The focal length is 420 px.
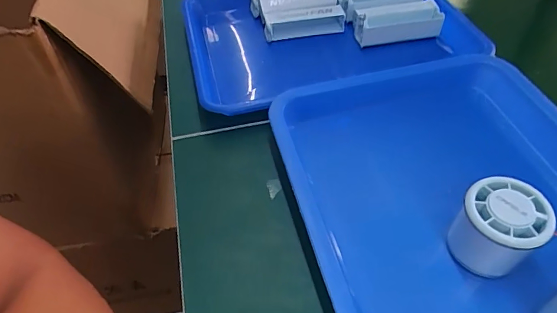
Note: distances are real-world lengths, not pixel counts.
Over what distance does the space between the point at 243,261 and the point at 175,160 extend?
13.3 cm

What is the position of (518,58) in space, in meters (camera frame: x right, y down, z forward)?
(0.559, -0.228, 0.994)

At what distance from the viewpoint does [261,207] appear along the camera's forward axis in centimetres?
38.5

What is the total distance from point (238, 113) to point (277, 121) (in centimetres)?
4.5

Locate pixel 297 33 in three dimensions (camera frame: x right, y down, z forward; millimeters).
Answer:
(25, -158, 536)

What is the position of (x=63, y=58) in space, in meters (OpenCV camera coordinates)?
(-0.229, -0.104, 0.437)

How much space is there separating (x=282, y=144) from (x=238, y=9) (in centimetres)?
26.9

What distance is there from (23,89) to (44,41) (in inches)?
3.69

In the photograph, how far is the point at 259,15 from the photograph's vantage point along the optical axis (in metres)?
0.574

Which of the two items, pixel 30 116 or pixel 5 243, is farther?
pixel 30 116

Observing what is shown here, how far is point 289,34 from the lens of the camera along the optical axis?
53.9cm

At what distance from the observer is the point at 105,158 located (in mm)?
549

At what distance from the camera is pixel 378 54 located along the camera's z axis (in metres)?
0.538

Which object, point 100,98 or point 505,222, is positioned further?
point 100,98

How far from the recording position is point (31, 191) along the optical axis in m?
0.573

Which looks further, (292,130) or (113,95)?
(113,95)

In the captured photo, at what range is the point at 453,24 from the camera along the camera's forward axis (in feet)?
1.717

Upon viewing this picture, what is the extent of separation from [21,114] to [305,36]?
362mm

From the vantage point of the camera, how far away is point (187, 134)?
0.447m

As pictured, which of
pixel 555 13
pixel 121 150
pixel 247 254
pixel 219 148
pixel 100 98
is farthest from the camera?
pixel 555 13

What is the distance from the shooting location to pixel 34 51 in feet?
1.351

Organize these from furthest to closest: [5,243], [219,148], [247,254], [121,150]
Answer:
[121,150], [219,148], [247,254], [5,243]

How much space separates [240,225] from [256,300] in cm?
6.9
